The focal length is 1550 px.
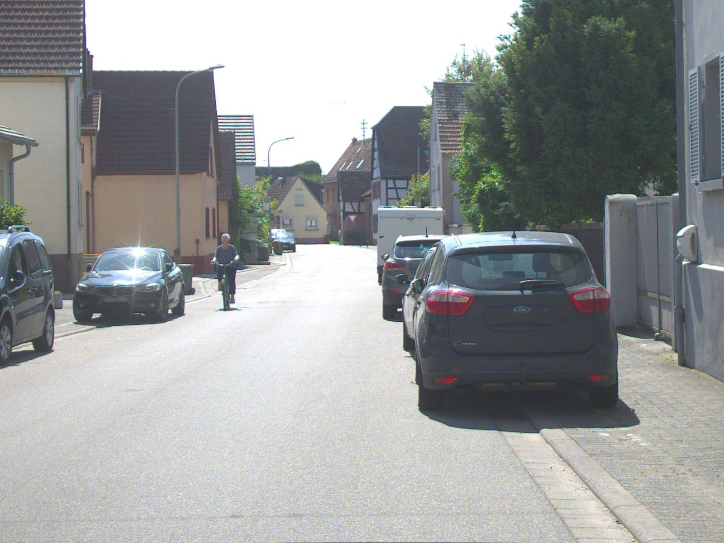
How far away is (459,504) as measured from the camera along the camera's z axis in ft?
30.1

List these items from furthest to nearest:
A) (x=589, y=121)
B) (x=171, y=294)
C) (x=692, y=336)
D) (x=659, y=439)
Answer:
1. (x=171, y=294)
2. (x=589, y=121)
3. (x=692, y=336)
4. (x=659, y=439)

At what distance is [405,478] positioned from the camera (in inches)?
395

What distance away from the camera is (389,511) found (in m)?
8.79

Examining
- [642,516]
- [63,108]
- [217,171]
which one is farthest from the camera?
[217,171]

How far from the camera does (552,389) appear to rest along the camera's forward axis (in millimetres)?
13591

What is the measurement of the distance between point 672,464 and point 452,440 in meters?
1.96

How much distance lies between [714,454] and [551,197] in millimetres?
16655

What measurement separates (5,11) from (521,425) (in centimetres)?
3883

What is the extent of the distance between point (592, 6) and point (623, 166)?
2.94 metres

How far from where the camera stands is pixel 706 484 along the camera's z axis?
966 cm

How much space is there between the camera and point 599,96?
88.3ft

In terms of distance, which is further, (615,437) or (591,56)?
(591,56)

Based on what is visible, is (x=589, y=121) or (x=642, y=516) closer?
(x=642, y=516)

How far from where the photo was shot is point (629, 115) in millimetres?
25603

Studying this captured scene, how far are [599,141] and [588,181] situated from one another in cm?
96

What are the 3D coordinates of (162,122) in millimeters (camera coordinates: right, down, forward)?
(-8734, -6481, 68076)

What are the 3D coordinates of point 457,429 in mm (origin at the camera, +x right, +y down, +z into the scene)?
(784, 1287, 12710)

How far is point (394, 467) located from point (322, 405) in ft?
12.7

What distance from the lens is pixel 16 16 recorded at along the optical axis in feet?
159

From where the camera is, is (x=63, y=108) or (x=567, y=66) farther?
(x=63, y=108)

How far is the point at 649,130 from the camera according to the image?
84.0 feet

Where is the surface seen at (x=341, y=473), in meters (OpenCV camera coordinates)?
(-0.13, 1.31, 10.13)
